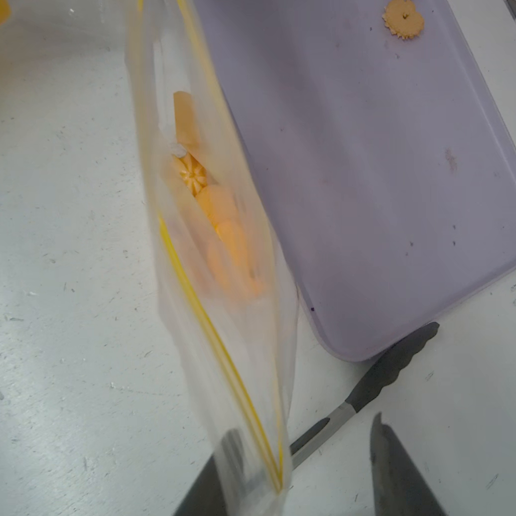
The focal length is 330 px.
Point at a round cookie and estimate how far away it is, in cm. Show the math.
Pixel: (402, 17)
Edges: (391, 1), (414, 37)
Size in the image = sqrt((414 - 391)^2 + (37 - 1)^2) = 43 px
Real size ≈ 4.5 cm
Distance = focal length * real size / size in the image = 330 * 4.5 / 43 = 34.5 cm
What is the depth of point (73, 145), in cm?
24.7
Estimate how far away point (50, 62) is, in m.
0.254
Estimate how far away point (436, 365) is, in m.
0.300
